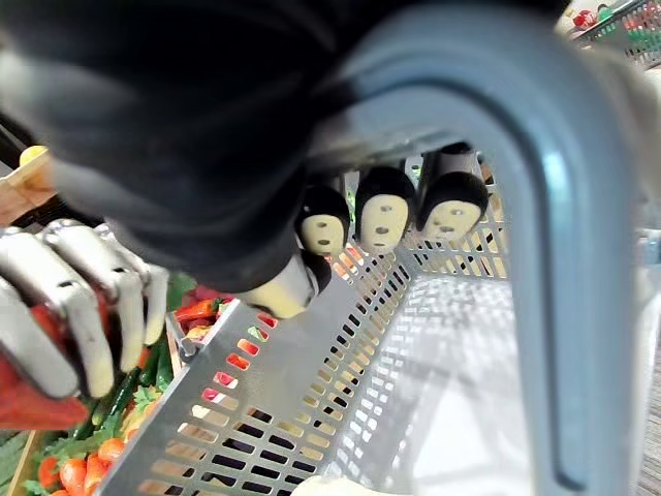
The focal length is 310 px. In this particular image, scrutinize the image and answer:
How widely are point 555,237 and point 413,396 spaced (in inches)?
10.86

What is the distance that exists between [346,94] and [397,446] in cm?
30.4

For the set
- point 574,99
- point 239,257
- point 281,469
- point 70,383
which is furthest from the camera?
point 281,469

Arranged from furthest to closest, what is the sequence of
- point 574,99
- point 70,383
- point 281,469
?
point 281,469, point 70,383, point 574,99

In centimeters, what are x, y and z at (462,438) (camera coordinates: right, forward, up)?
(11.5, 25.9, -14.7)

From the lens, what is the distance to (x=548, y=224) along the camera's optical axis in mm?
50

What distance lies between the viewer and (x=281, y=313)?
106mm

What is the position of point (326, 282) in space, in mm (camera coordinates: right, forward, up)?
(1, 117, -8)

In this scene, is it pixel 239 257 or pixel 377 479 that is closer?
pixel 239 257

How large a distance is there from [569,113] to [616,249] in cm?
2.2

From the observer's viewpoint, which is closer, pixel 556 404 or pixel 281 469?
pixel 556 404

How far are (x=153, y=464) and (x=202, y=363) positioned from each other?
6.3 cm

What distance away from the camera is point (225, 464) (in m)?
0.219

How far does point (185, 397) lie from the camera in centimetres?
18.3

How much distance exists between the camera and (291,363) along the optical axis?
0.250m

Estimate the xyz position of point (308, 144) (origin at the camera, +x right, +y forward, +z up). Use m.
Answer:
(-0.003, 0.063, 0.024)

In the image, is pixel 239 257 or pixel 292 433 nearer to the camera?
pixel 239 257

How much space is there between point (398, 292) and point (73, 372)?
0.297 meters

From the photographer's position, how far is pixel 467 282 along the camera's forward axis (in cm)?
33.2

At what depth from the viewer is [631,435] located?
60 millimetres

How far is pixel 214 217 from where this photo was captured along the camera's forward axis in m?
0.061

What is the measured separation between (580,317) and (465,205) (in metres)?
0.048

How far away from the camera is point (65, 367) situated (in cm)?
12.3
